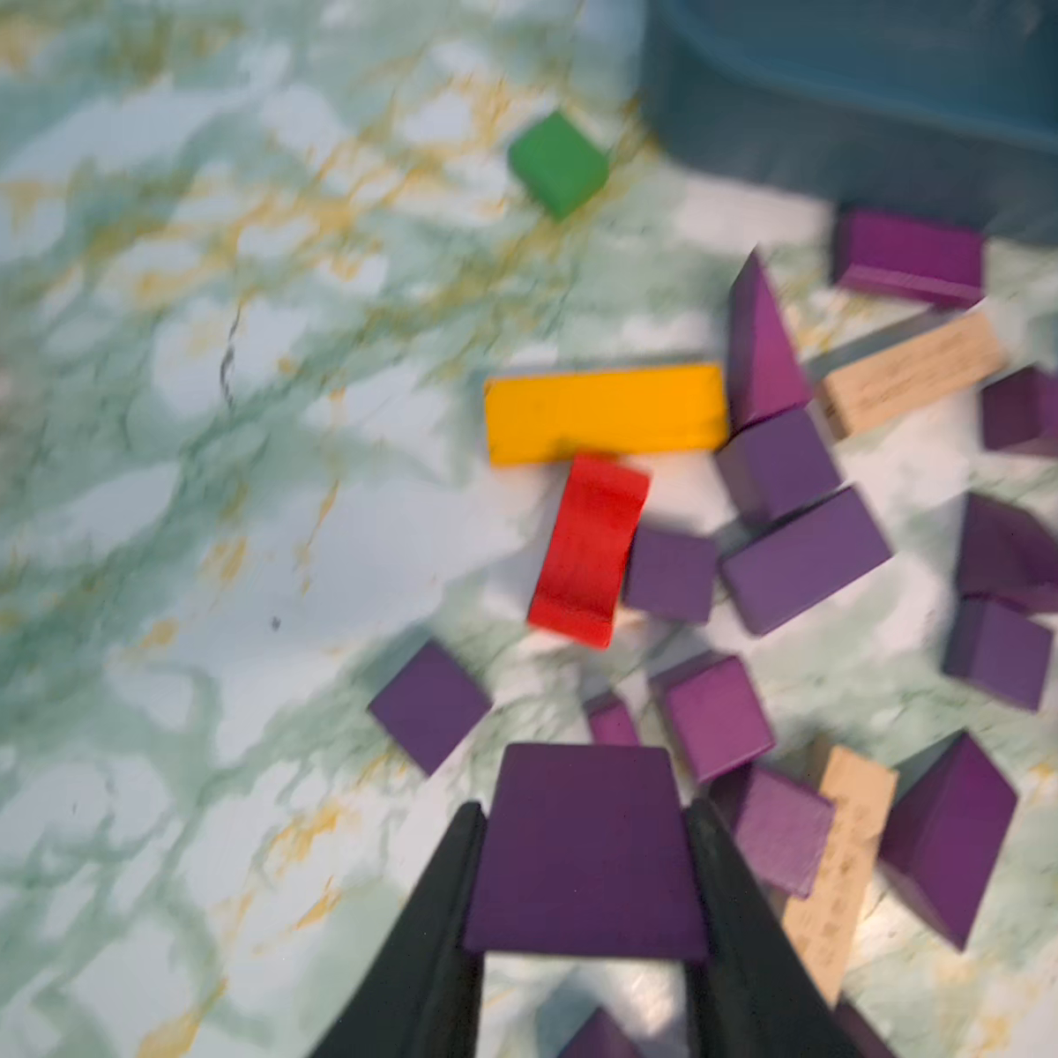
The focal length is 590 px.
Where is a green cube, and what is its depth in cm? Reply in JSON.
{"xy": [558, 165], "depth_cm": 23.6}
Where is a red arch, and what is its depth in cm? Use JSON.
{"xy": [588, 549], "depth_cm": 21.3}
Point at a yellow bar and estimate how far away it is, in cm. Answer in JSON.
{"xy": [607, 412], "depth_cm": 22.1}
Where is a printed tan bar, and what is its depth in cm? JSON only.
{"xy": [908, 371], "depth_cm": 23.5}
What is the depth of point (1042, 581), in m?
0.20
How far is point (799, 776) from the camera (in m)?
0.22
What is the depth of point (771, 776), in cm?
19.0
